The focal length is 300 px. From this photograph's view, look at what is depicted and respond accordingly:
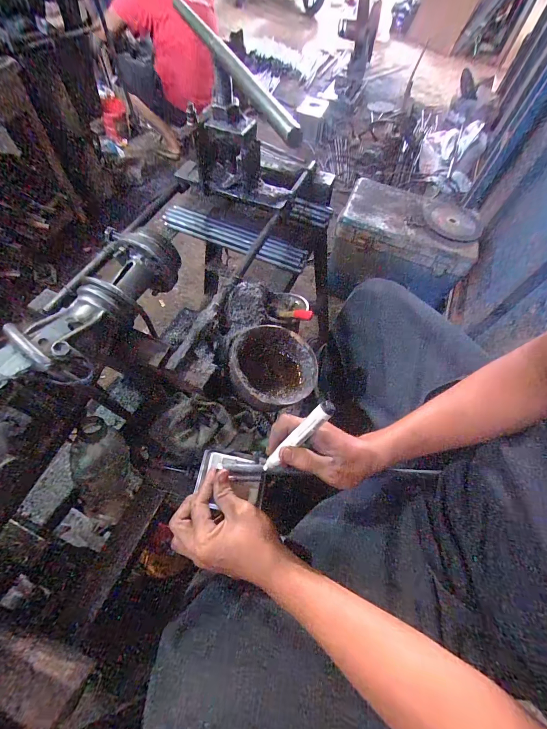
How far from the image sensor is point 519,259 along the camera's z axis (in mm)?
1042

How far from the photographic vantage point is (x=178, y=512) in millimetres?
350

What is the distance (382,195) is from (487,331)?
0.649m

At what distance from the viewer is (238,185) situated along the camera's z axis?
0.539 m

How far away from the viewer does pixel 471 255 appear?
1.041 metres

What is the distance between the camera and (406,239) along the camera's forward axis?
107.6 centimetres

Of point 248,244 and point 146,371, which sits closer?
point 146,371

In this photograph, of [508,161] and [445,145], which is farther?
[445,145]

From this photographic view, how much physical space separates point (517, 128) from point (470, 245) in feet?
1.971

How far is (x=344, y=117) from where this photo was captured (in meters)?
2.122

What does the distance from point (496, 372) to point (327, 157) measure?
2012 mm

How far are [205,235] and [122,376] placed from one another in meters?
0.362

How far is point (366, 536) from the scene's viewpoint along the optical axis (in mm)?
381

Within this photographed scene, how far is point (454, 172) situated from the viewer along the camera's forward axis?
1721 millimetres

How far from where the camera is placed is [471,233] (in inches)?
42.47

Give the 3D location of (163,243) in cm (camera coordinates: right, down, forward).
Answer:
(-15.4, -17.0, 42.5)

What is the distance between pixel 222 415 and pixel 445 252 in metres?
1.031

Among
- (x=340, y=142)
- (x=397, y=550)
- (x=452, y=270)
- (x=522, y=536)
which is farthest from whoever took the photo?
(x=340, y=142)

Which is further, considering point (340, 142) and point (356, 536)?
point (340, 142)

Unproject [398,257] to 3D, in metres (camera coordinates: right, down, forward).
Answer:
(0.449, -0.388, 1.097)

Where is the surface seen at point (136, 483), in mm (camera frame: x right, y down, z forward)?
(-185, 161, 412)

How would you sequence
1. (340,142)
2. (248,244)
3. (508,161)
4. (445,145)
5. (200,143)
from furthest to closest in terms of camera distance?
(340,142) → (445,145) → (508,161) → (248,244) → (200,143)

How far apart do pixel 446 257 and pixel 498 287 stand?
0.798 ft
